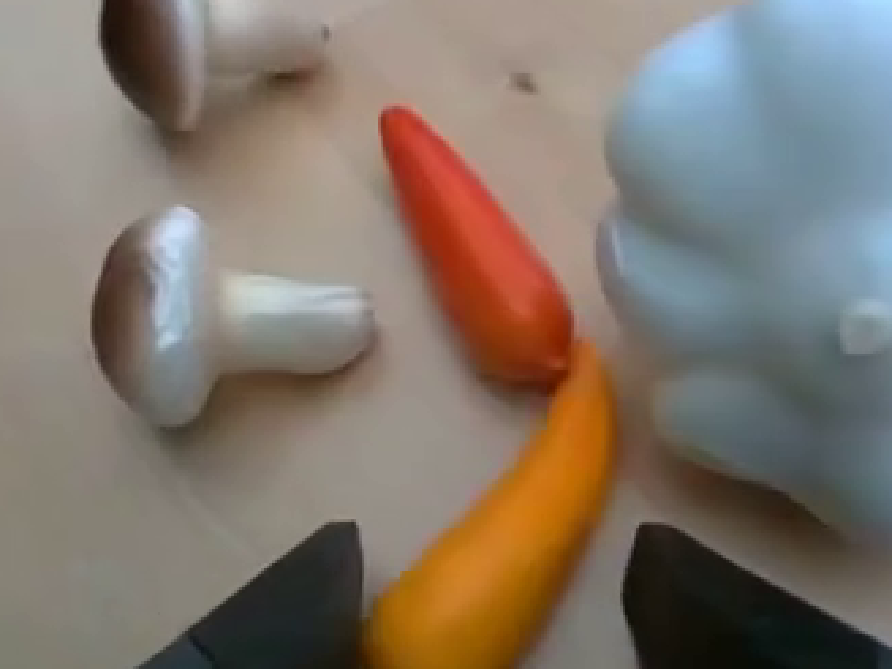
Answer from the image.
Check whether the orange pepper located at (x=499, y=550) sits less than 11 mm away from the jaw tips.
no
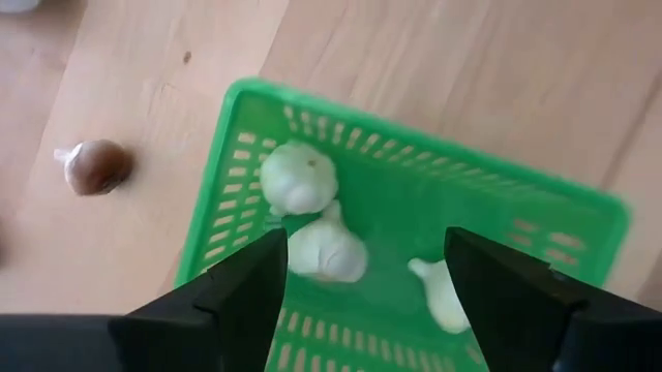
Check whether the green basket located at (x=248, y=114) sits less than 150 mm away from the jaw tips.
yes
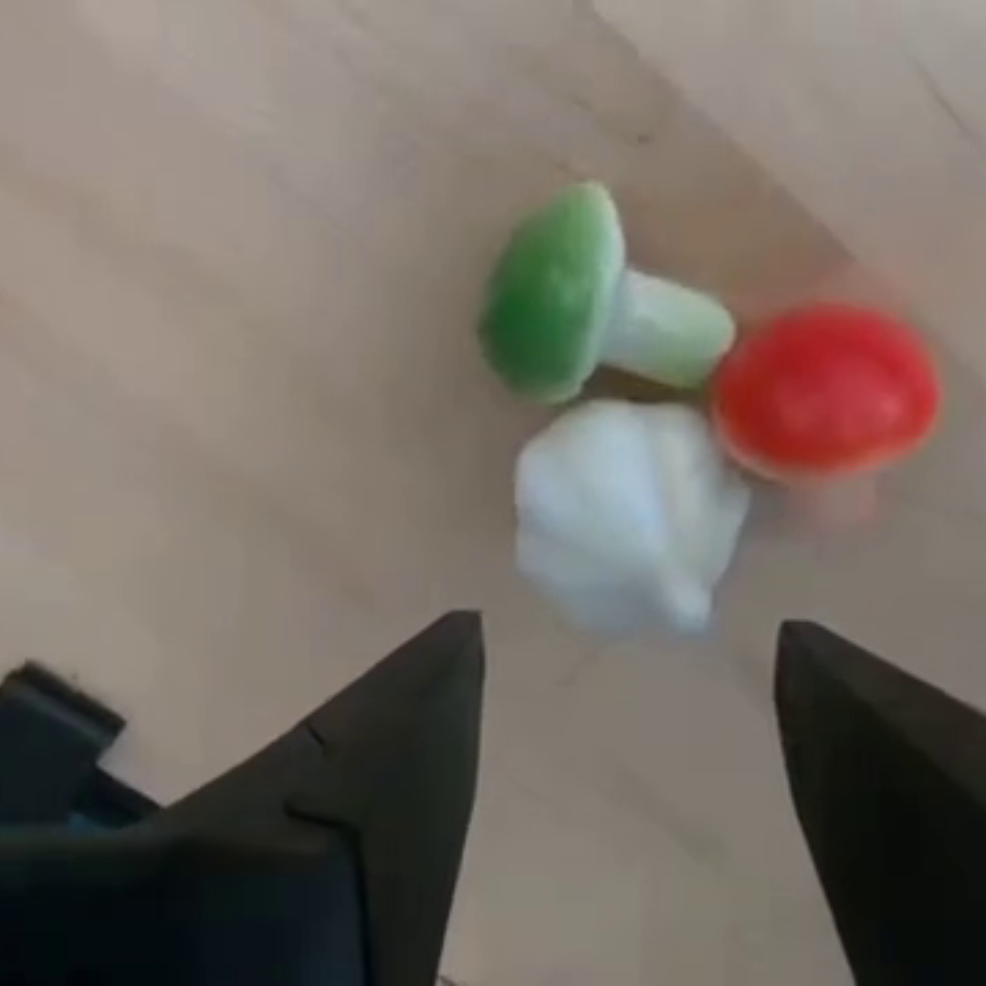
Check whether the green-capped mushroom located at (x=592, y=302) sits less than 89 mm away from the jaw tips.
yes
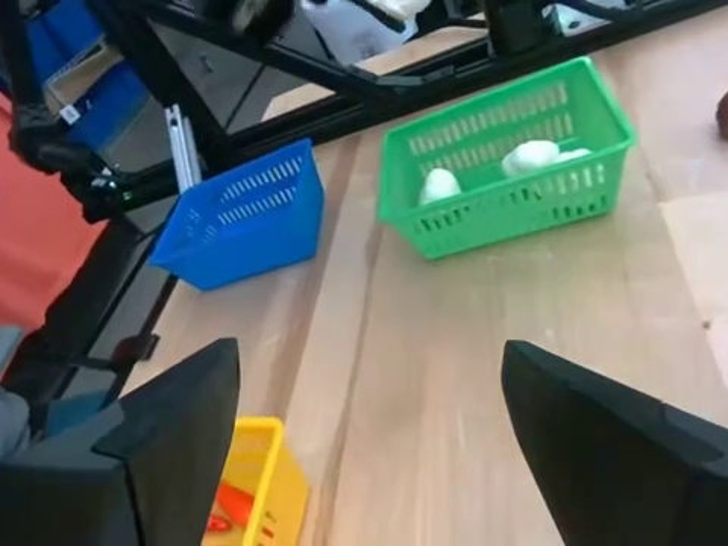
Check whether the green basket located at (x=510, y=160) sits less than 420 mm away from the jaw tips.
yes
